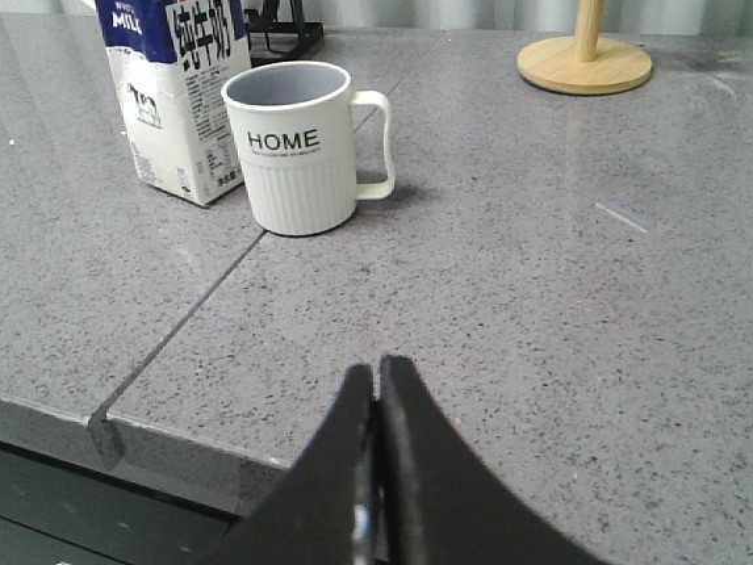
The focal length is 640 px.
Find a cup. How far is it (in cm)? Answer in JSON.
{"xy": [291, 118], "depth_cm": 37.6}
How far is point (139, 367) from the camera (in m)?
0.341
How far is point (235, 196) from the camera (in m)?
0.489
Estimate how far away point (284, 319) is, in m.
0.364
